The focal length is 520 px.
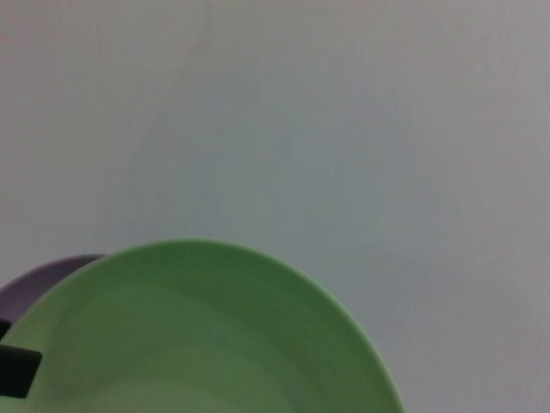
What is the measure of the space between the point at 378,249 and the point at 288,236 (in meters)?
0.097

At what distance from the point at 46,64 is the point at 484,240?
1.744 feet

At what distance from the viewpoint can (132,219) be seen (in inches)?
22.43

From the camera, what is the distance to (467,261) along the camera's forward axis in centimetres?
54.1

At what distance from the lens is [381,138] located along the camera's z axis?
0.580 metres

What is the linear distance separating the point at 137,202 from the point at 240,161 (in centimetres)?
12.2

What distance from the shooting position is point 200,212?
57.0 centimetres

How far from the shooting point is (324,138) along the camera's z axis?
0.584 metres

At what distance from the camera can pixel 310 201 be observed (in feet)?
1.861

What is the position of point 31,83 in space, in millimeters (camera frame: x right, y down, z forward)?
(-290, -144, 611)

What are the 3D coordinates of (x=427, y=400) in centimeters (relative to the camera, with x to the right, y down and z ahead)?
(14.2, 18.6, 50.7)

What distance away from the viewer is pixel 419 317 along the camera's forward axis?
1.737 ft

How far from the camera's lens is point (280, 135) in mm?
588

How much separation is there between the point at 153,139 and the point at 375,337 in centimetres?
32.5

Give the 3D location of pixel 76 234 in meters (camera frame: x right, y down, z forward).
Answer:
(-0.221, 0.029, 0.567)

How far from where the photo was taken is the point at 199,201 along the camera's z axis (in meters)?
0.573

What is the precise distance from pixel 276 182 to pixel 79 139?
229mm

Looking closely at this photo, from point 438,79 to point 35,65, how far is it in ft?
1.533
